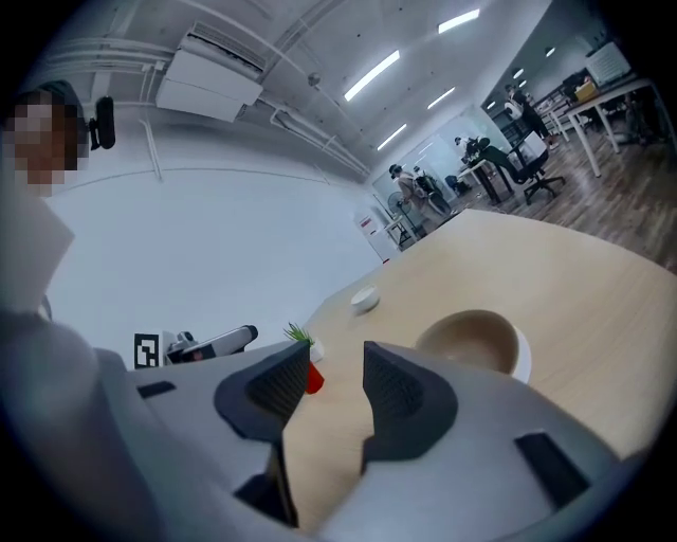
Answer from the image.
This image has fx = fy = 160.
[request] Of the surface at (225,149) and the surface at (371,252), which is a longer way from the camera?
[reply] the surface at (371,252)
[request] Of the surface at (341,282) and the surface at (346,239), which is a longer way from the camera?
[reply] the surface at (346,239)
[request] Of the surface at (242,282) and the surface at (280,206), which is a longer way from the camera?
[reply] the surface at (280,206)
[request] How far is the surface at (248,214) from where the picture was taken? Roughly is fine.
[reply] approximately 1.1 meters
